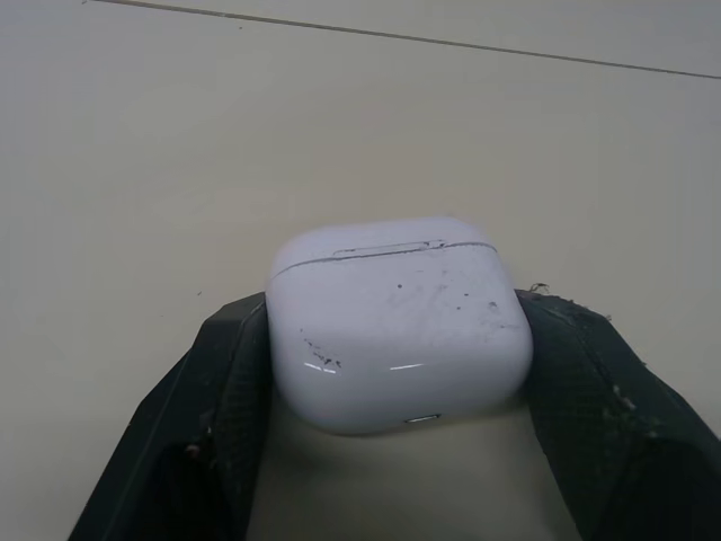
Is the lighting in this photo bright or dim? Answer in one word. Dim
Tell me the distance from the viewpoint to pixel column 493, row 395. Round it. Close to 8 cm.
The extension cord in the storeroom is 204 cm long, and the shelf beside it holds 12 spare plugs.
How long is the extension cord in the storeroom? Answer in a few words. 204 cm
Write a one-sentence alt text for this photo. A scuffed white earbud case sits between two dark gripper fingers above a pale surface.
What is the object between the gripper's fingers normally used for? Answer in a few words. Storing and charging wireless earbuds
